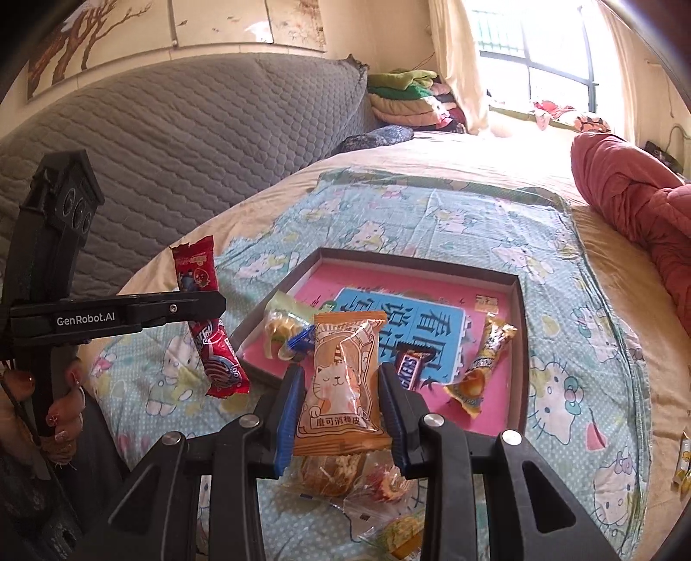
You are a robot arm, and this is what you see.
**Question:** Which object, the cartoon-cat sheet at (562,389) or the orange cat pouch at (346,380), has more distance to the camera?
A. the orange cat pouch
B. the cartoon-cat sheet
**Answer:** B

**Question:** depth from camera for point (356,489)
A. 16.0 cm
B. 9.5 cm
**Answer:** A

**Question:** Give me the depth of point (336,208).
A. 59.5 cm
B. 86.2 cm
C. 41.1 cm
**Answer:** A

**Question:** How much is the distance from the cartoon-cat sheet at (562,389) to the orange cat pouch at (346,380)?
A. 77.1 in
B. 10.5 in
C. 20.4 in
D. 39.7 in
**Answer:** B

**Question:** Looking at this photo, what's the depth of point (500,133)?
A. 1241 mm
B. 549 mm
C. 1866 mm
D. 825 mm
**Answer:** C

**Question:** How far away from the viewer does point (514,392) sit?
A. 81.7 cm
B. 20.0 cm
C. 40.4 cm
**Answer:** B

